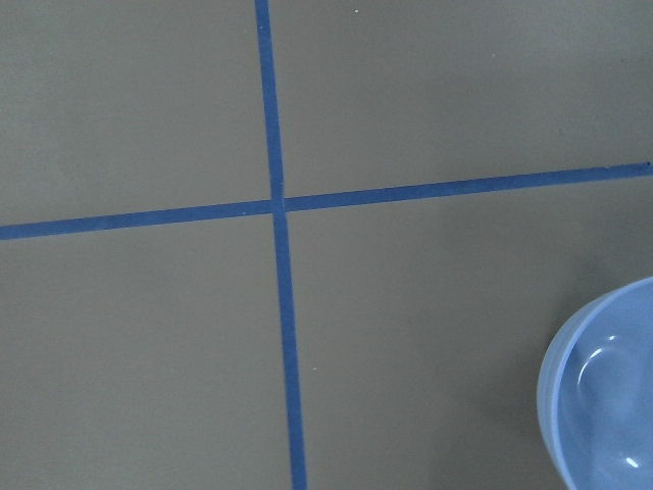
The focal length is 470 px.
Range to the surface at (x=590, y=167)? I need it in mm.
~337 millimeters
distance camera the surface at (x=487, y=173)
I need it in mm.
~337 millimeters
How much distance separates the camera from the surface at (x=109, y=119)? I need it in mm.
~340 millimeters
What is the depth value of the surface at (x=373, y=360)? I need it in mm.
~326 millimeters
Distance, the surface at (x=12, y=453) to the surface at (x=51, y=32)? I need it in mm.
~300 millimeters
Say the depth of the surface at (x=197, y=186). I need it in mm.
~336 millimeters
